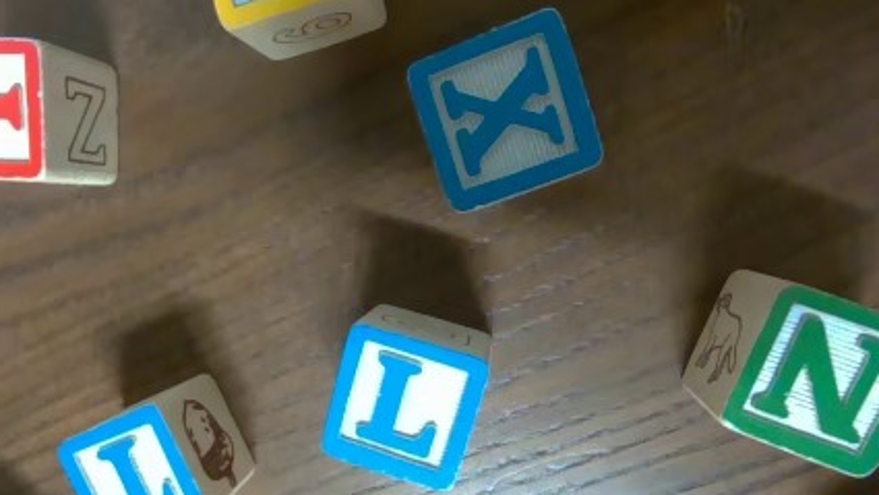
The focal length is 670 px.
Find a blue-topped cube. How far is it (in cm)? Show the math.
Location: (505, 114)
Endpoints: (426, 138), (582, 84)
Size in the image = sqrt((582 - 426)^2 + (138 - 84)^2) = 165 px
True size ≈ 3.0 cm
Distance from the camera = focal length * true size / size in the image = 670 * 3.0 / 165 = 12.2 cm
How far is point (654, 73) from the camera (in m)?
0.147
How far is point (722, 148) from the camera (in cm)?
14.7
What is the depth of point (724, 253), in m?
0.151
